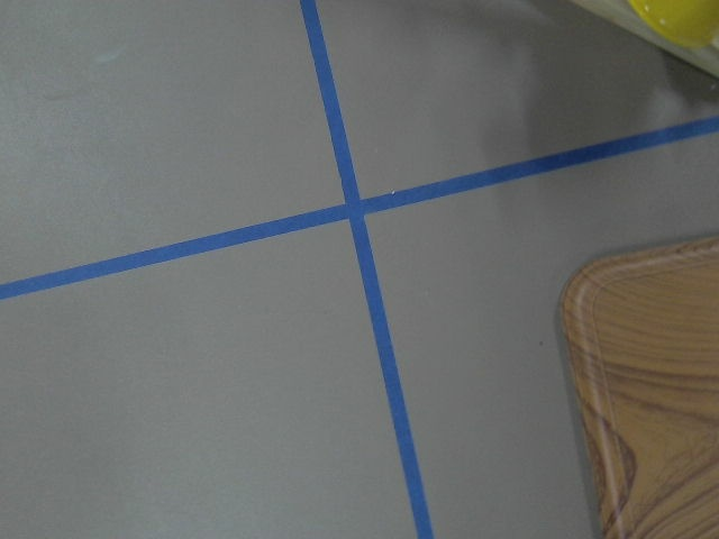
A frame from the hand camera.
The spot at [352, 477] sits 34 cm from the camera.
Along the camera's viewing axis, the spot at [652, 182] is 33 cm out.
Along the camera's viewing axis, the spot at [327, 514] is 34 cm out.
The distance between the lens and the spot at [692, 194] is 33 cm.
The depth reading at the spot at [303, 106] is 35 cm.
